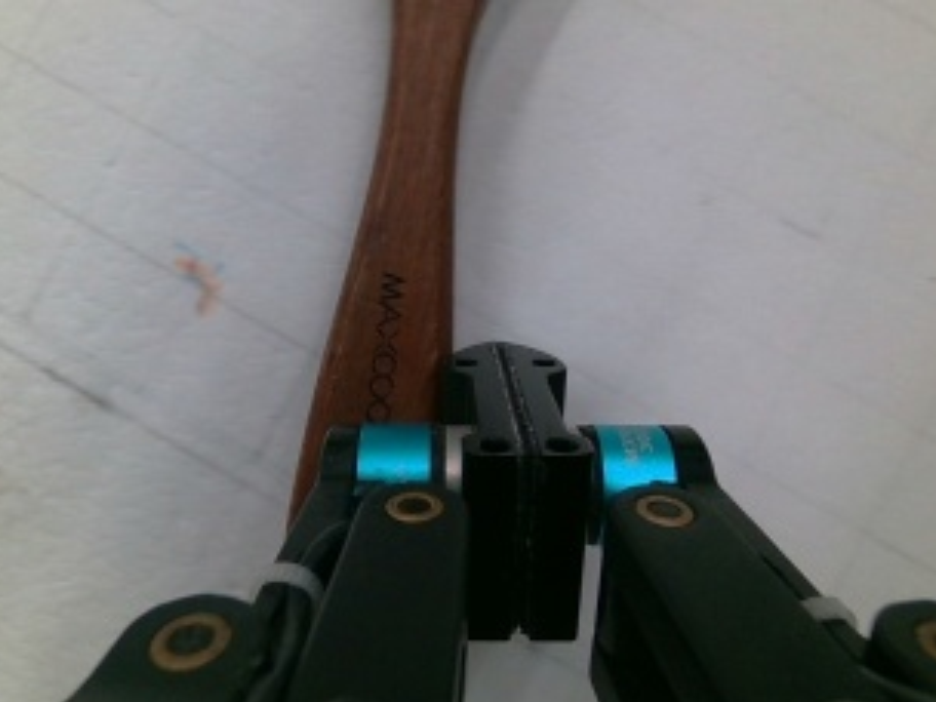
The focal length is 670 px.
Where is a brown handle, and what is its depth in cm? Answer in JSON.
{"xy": [392, 330], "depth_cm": 9.3}
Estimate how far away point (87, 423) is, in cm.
11.5
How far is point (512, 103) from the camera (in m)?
0.114
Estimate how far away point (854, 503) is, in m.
0.111
